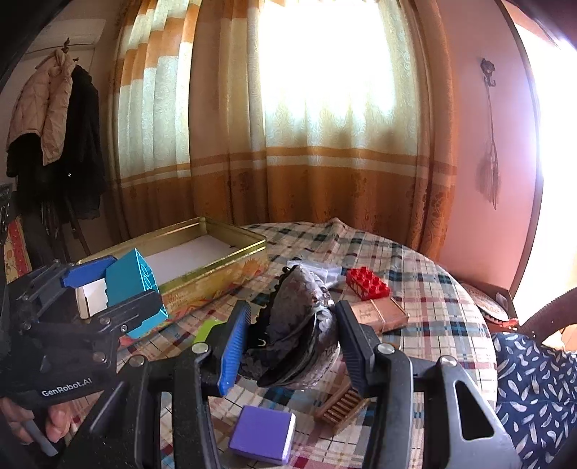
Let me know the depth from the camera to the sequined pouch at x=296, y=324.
The sequined pouch at x=296, y=324 is at a depth of 100 millimetres.
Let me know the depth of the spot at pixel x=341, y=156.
The spot at pixel x=341, y=156 is at a depth of 652 millimetres.
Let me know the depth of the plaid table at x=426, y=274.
The plaid table at x=426, y=274 is at a depth of 292 millimetres.
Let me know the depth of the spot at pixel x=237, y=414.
The spot at pixel x=237, y=414 is at a depth of 133 millimetres.
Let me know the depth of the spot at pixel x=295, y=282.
The spot at pixel x=295, y=282 is at a depth of 111 millimetres.
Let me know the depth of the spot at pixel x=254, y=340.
The spot at pixel x=254, y=340 is at a depth of 109 millimetres.
